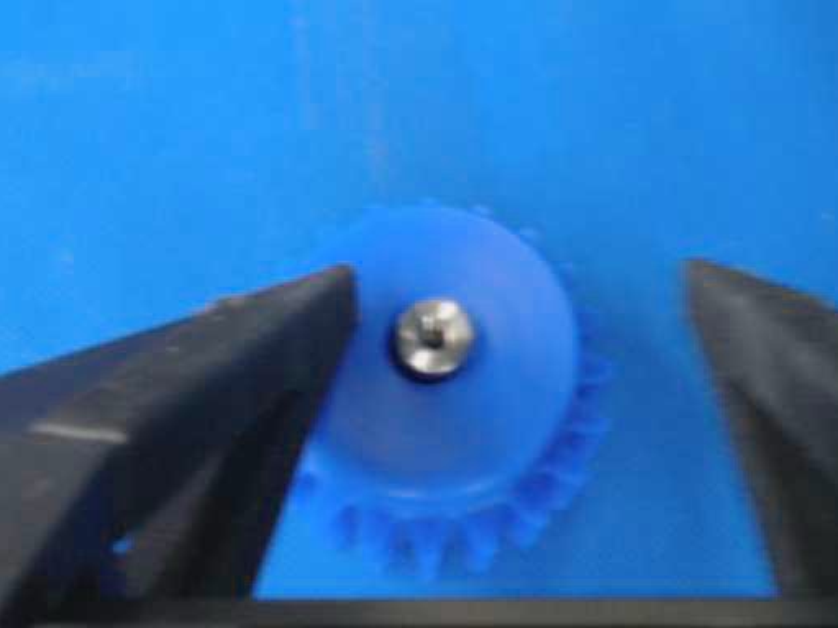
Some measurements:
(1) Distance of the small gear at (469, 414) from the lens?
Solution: It's roughly 15.8 centimetres from the lens.
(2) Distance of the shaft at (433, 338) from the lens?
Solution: It's roughly 15.9 centimetres from the lens.
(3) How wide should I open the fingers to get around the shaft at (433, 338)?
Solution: Somewhere near 1.2 centimetres.
